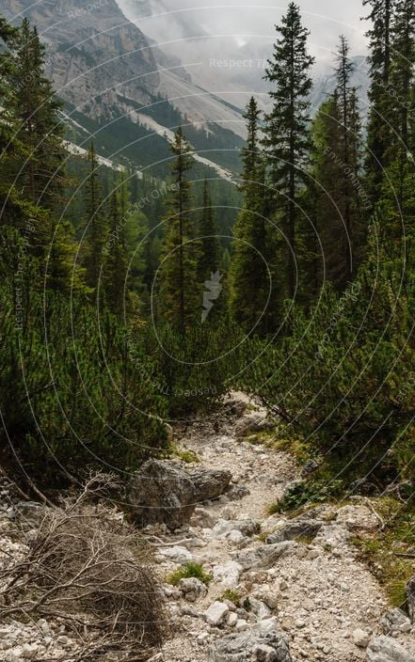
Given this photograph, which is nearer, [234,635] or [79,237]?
[234,635]

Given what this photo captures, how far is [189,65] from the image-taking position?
9790mm

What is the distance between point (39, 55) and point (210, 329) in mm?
17277

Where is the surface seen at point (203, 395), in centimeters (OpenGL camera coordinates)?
(-14, -235, -1739)

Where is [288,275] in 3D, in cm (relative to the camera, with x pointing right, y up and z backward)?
(497, 339, -2904)

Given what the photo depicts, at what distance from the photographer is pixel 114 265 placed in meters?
39.8

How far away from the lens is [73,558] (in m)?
5.01

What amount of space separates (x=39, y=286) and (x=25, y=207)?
707 cm

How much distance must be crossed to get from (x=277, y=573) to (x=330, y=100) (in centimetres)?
3436

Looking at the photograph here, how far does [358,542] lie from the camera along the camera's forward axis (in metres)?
6.27

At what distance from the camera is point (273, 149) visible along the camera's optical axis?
27.3 m

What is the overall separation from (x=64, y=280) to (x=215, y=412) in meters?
8.31

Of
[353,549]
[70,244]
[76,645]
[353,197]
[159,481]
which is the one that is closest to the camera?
[76,645]

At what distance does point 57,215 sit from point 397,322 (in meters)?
25.1

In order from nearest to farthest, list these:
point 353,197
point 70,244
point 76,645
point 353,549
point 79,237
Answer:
1. point 76,645
2. point 353,549
3. point 70,244
4. point 353,197
5. point 79,237

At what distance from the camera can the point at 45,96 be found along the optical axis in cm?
2373

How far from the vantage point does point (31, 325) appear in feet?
32.7

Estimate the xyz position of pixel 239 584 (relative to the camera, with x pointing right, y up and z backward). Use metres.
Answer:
(0.39, -3.10, -5.86)

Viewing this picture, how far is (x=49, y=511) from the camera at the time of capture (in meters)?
5.84

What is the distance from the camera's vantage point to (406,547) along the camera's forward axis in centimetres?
581

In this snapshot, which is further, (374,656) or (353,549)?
(353,549)

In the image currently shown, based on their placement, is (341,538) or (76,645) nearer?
(76,645)

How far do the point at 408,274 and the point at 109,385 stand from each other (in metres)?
5.90
